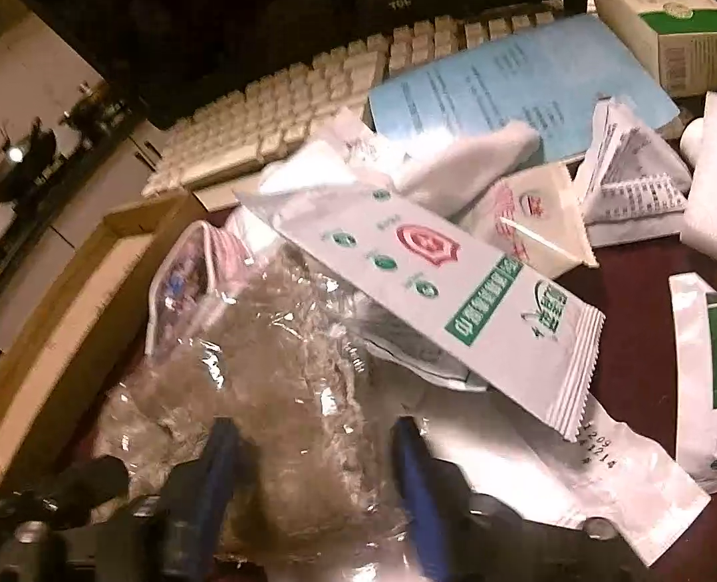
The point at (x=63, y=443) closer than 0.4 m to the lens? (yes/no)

yes

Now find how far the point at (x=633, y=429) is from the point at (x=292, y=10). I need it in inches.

approx. 14.7 in

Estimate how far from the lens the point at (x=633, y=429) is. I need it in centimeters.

approx. 10.0 cm

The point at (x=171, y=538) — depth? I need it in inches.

approx. 2.5 in

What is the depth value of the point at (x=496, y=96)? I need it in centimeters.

approx. 20.3 cm

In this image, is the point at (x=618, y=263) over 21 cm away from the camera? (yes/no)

no

